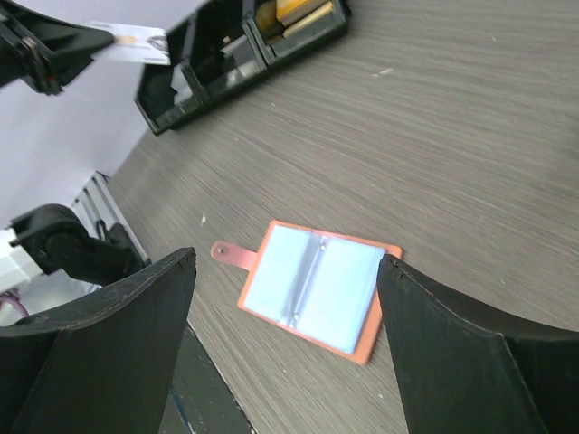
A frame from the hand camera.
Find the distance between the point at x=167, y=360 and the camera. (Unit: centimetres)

11.7cm

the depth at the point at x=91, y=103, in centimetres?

66.2cm

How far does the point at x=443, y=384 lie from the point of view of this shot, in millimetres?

84mm

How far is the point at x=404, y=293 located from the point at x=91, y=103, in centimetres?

72.7cm

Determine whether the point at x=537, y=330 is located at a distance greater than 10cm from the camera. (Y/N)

N

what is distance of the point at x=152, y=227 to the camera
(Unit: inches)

21.4in

